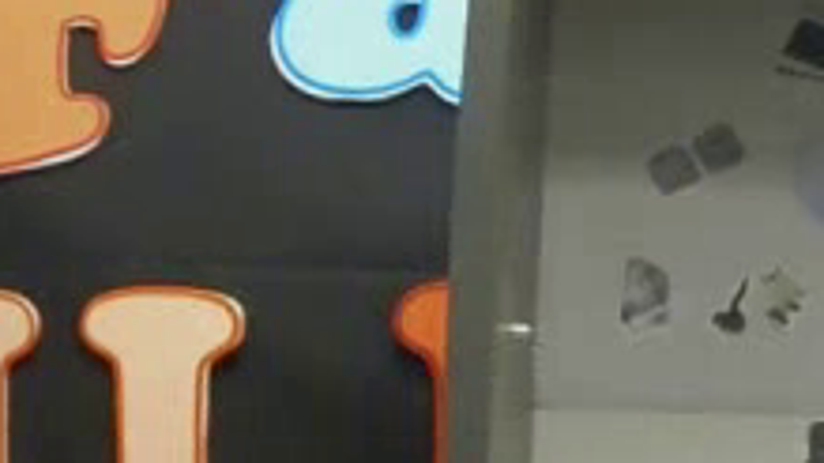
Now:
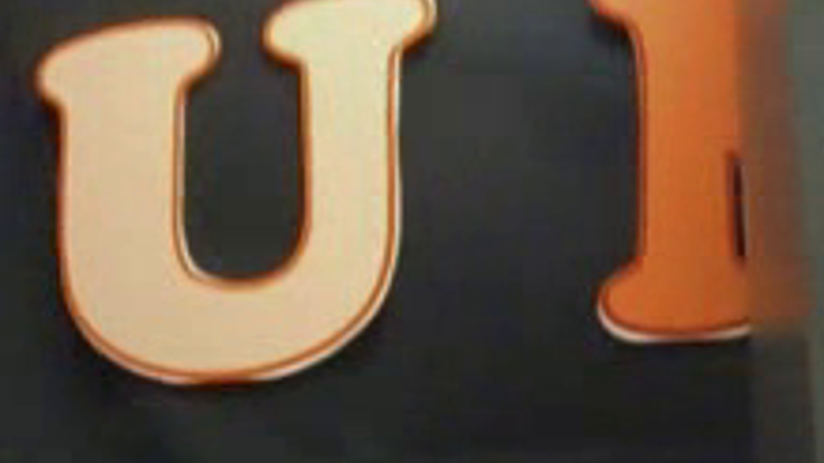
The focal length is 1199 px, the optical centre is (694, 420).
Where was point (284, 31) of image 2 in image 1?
[99, 325]
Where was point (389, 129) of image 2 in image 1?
[197, 439]
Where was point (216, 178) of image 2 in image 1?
[39, 458]
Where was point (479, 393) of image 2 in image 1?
out of view
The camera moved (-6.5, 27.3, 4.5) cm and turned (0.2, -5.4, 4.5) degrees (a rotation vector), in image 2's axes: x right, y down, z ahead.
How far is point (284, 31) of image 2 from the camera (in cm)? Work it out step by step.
Match in image 1: (99, 325)
Lens distortion: too large to triangulate
Depth by eye ≈ 80.9 cm
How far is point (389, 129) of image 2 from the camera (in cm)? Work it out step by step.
Match in image 1: (197, 439)
Lens distortion: too large to triangulate
Depth by eye ≈ 80.4 cm
